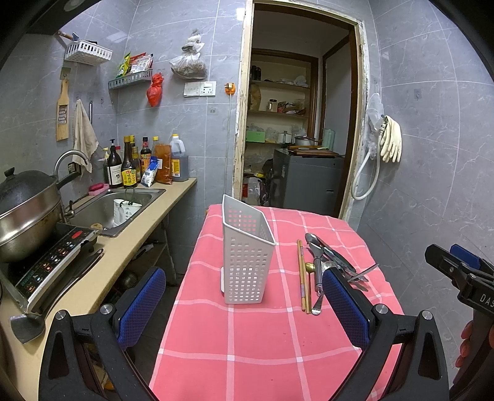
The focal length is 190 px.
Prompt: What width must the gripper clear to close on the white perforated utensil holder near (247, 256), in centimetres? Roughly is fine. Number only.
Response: 7

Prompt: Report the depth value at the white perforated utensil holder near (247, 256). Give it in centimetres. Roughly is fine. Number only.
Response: 27

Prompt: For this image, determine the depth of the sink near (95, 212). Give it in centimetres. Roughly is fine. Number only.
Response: 69

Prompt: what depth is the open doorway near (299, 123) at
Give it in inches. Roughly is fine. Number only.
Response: 82

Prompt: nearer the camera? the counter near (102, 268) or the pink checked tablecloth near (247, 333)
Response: pink checked tablecloth

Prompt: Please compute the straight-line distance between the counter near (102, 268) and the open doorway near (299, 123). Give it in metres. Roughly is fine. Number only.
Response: 2.37

